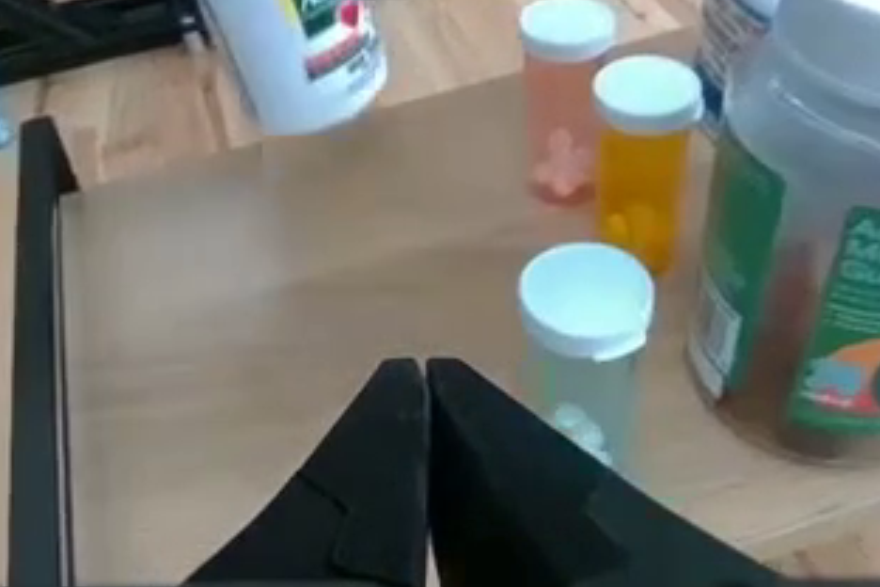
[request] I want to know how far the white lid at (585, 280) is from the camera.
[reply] 19 cm
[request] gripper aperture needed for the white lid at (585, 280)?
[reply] 3 cm
